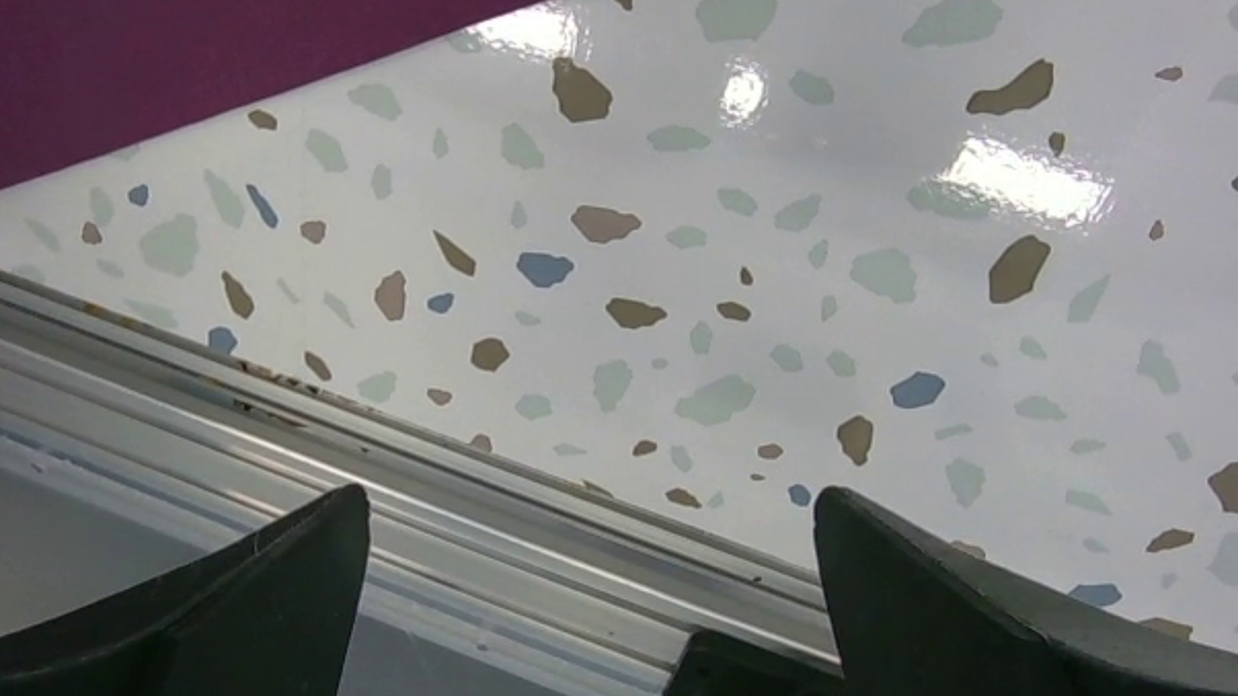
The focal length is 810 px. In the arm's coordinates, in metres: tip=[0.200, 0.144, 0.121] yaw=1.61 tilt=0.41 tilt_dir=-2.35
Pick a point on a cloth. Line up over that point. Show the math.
Cloth: pixel (230, 25)
Going straight down, the gripper lands at: (702, 264)
Error right in the picture ~ -0.145 m
Error up in the picture ~ 0.062 m
Picture right, in the arm's axes = (cos(yaw), sin(yaw)) = (cos(1.61), sin(1.61)) = (-0.039, 0.999)
Picture up, in the arm's axes = (-sin(yaw), cos(yaw)) = (-0.999, -0.039)
Move = error right * picture right + error up * picture up = -0.145 * (-0.039, 0.999) + 0.062 * (-0.999, -0.039) = (-0.056, -0.147) m
Target = tip + move = (0.200, 0.144) + (-0.056, -0.147) = (0.144, -0.003) m
Distance to move = sqrt((-0.056)**2 + (-0.147)**2) = 0.157 m
Lined up to begin with (within 0.02 m)? 0.157 >= 0.02, so no
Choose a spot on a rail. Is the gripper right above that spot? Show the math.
Rail: pixel (438, 518)
Going straight down, the gripper lands at: (702, 264)
Error right in the picture ~ -0.103 m
Error up in the picture ~ -0.128 m
Picture right, in the arm's axes = (cos(yaw), sin(yaw)) = (cos(1.61), sin(1.61)) = (-0.039, 0.999)
Picture up, in the arm's axes = (-sin(yaw), cos(yaw)) = (-0.999, -0.039)
Move = error right * picture right + error up * picture up = -0.103 * (-0.039, 0.999) + (-0.128) * (-0.999, -0.039) = (0.132, -0.098) m
Target = tip + move = (0.200, 0.144) + (0.132, -0.098) = (0.332, 0.046) m
Distance to move = sqrt(0.132**2 + (-0.098)**2) = 0.164 m
Lined up (within 0.02 m)? 0.164 >= 0.02, so no
